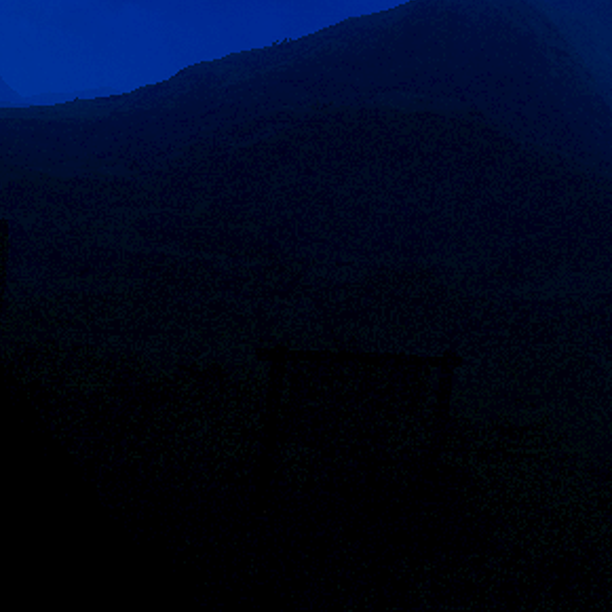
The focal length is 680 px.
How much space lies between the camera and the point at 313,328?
76.9ft

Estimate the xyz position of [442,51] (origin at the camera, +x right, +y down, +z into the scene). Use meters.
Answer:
(9.26, -17.47, 46.47)

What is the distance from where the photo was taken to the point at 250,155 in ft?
113

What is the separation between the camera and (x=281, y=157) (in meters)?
34.0

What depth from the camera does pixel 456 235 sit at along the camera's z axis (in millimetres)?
31453

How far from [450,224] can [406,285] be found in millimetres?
6822

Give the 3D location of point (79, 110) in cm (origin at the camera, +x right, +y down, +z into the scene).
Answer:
(-1773, -1521, 5021)

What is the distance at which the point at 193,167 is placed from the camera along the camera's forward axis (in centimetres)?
3528

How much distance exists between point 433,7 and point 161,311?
3825 centimetres

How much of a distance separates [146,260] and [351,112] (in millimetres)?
15768

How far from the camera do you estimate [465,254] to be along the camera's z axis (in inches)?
1174

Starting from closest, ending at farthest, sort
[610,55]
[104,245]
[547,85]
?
1. [104,245]
2. [547,85]
3. [610,55]

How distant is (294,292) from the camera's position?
25480mm

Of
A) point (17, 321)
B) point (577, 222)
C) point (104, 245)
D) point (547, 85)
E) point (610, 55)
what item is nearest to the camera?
point (17, 321)

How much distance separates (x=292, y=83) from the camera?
4639 centimetres

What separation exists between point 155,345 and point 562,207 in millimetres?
20881

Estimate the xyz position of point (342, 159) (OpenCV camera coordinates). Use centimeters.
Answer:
(180, -737, 3385)

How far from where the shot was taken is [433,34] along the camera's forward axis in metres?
48.2

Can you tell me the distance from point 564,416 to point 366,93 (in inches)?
1216

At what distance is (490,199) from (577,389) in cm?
1386

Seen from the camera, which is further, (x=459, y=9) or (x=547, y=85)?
(x=459, y=9)

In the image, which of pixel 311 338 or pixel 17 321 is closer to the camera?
pixel 17 321

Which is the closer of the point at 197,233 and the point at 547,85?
the point at 197,233
